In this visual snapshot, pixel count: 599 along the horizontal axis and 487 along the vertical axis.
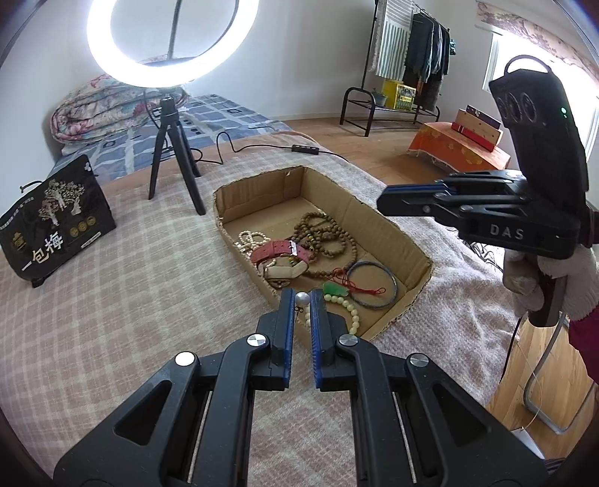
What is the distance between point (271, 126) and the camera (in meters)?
0.748

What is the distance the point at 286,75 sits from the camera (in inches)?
61.55

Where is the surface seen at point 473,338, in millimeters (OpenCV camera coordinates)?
(239, 141, 229)

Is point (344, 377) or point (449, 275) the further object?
point (449, 275)

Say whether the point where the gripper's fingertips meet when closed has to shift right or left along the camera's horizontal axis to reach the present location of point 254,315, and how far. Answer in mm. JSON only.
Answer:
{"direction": "left", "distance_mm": 50}

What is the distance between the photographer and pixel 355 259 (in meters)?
0.305

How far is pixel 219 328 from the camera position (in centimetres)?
22.5

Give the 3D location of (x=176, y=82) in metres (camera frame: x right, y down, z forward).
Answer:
(-0.182, -0.226, 0.247)

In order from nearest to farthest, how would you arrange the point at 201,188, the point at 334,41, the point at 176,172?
the point at 201,188 < the point at 176,172 < the point at 334,41

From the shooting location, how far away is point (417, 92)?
6.157 feet

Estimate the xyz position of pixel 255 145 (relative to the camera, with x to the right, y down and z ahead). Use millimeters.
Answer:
(-118, -237, 565)

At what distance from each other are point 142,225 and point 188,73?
0.255 m

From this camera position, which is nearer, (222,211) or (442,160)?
(222,211)

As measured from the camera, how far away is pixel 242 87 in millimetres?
1439

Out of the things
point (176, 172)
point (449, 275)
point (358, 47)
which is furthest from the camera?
point (358, 47)

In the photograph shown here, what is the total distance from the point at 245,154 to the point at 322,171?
7.72 inches

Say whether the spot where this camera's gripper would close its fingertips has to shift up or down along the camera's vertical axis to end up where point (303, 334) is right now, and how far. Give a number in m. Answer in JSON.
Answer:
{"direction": "down", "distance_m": 0.057}

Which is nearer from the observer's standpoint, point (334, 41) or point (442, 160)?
point (442, 160)

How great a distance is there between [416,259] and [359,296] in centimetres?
8.6

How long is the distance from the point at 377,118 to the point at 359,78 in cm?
51.0

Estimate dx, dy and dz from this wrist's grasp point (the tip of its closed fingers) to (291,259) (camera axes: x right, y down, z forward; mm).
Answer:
(-10, -5, 162)

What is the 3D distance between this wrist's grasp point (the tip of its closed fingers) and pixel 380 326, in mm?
117

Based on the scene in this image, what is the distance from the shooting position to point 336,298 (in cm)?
25.5

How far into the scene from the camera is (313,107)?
1915 mm

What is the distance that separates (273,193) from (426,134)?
1.543m

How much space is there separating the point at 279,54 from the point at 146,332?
1937mm

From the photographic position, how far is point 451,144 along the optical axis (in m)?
1.257
